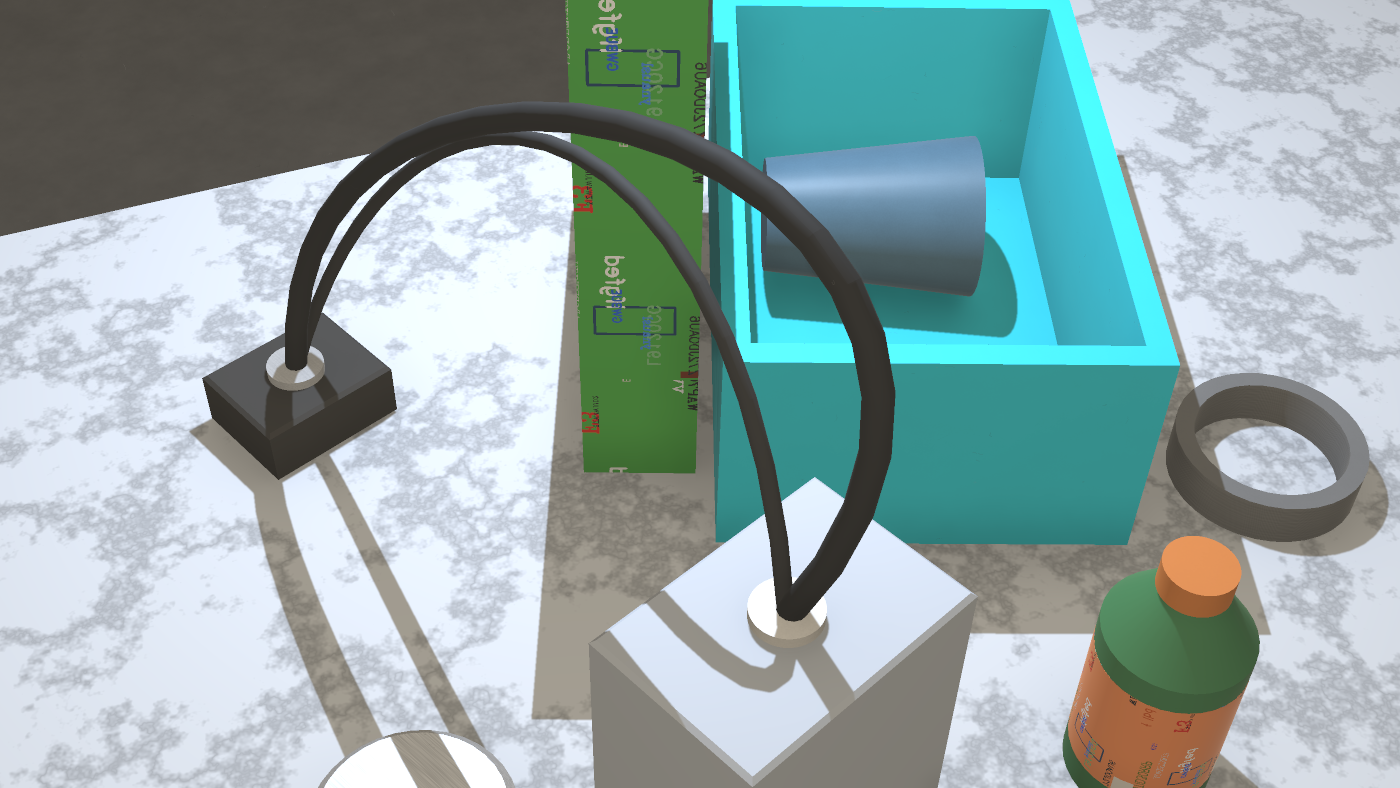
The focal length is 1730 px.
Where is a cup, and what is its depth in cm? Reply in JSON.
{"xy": [890, 212], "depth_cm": 90.5}
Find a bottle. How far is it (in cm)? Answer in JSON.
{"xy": [1163, 673], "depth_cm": 66.8}
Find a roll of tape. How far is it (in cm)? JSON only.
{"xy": [1247, 501], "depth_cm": 83.0}
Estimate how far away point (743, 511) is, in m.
0.819
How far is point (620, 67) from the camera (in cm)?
69.8
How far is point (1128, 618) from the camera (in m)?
0.678
